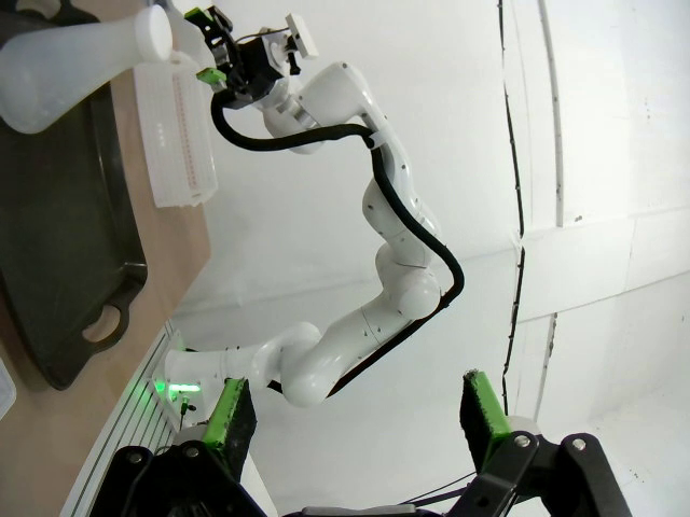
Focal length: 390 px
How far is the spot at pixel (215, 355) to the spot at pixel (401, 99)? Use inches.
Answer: Roughly 45in.
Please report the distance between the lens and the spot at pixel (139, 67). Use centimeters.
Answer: Roughly 54cm.
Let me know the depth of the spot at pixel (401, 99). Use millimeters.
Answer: Approximately 1424mm.
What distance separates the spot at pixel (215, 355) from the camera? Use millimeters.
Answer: Depth: 944mm.
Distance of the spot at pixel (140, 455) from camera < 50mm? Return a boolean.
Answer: False
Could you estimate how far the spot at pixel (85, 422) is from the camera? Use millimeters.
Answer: Looks like 327mm.
